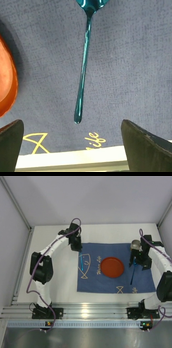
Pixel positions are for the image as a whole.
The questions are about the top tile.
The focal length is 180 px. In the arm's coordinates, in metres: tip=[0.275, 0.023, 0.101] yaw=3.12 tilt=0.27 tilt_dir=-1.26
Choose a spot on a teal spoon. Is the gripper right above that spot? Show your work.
Teal spoon: pixel (85, 60)
Where the gripper would land: (78, 75)
Offset right in the image ≈ 0.008 m
Offset up in the image ≈ 0.020 m
Image right, in the arm's axes = (cos(yaw), sin(yaw)) = (cos(3.12), sin(3.12)) = (-1.000, 0.022)
Image up, in the arm's axes = (-sin(yaw), cos(yaw)) = (-0.022, -1.000)
Move = offset right × image right + offset up × image up = 0.008 × (-1.000, 0.022) + 0.020 × (-0.022, -1.000) = (-0.008, -0.020) m
New position = tip + move = (0.275, 0.023) + (-0.008, -0.020) = (0.267, 0.003) m
Length of the move = √((-0.008)² + (-0.020)²) = 0.022 m
Lined up (within 0.02 m)? 0.022 ≥ 0.02, so no
